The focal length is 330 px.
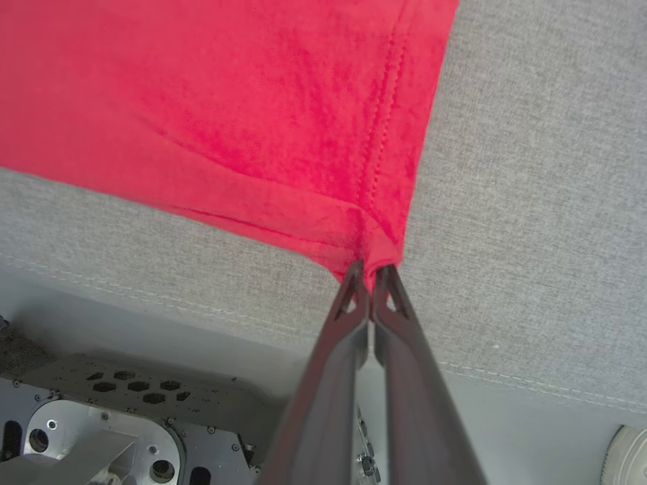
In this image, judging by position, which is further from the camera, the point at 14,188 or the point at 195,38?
the point at 14,188

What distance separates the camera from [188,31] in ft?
0.431

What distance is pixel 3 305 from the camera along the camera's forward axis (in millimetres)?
179

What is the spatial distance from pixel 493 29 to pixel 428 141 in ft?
0.166

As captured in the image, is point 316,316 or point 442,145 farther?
point 316,316

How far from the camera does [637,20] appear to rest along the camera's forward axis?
120mm

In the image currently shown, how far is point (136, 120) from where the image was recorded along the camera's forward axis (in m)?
0.141

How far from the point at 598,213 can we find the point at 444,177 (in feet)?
0.229

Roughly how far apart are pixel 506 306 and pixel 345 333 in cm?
10.3

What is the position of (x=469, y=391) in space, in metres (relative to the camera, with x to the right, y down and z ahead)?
(0.072, 0.074, 0.158)

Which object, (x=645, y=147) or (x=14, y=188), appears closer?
(x=645, y=147)

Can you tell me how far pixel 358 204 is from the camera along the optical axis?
0.134 metres

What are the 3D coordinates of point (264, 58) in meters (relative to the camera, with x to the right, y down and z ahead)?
(-0.023, -0.071, 0.131)

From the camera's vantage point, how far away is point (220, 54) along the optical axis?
132 mm

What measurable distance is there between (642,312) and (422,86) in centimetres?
14.3

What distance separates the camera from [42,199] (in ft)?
0.511

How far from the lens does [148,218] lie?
0.500 ft

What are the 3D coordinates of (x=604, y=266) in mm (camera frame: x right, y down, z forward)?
(124, 11, 134)

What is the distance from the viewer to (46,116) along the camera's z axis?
0.473 ft

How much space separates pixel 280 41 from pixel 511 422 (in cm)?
20.7

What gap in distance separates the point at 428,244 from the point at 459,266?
17mm
